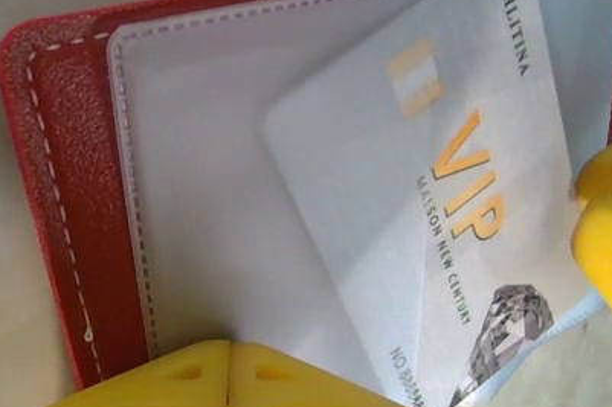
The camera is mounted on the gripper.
How far to the left or right of where the gripper is pointing is the pale VIP card at 420,150? Use centimetres. Number only. Count right as positive. +3.3
Along the tool's pointing axis, how far past the tip is the pale VIP card at 420,150? Use centimetres. Number only. 2.3
What is the fingertip distance to the red card holder at 54,73? Use centimetres. Number only. 5.4
Which way, up or down in the wrist camera picture, should the jaws move so they point straight at the pale VIP card at 420,150? up
